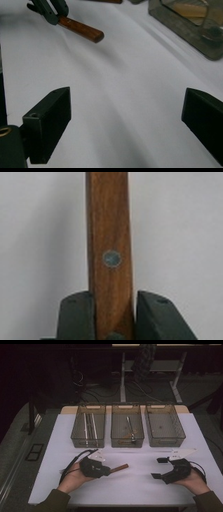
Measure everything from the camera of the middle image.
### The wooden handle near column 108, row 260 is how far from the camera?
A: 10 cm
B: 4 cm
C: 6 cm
A: 10 cm

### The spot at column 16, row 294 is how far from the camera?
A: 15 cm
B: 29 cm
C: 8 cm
A: 15 cm

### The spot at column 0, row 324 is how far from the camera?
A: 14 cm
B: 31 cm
A: 14 cm

